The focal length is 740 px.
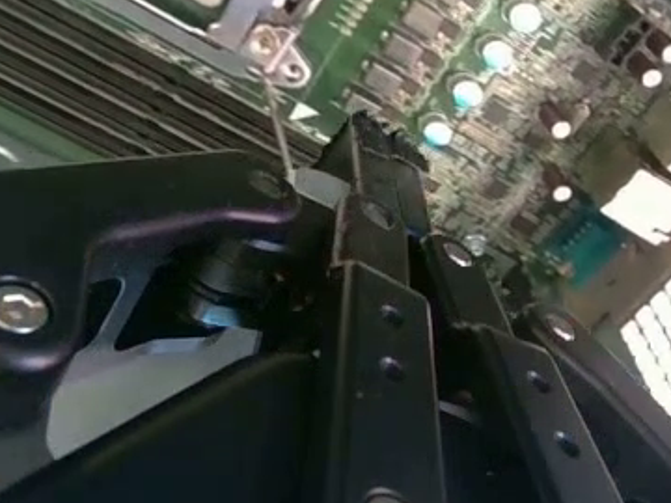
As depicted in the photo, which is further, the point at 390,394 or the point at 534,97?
the point at 534,97

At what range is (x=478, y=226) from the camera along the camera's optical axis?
246mm

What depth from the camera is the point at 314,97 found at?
21.9cm

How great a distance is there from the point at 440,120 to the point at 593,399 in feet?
0.42

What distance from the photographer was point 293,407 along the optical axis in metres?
0.08

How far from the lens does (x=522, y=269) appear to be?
0.25 metres

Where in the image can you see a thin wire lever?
(280, 116)

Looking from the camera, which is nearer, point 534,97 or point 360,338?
point 360,338

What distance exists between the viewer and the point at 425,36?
0.672 ft

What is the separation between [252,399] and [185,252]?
32 millimetres

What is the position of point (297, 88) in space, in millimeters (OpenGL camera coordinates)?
(-11, 49, -218)

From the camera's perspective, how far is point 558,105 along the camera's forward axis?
8.70 inches

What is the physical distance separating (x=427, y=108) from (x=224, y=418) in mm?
163

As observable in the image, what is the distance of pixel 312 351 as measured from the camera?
0.09 metres

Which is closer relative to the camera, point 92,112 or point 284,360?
point 284,360

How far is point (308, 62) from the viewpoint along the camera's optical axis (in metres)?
0.21

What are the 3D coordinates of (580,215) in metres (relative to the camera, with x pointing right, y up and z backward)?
(0.079, 0.012, -0.240)

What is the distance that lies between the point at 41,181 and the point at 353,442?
0.155 ft
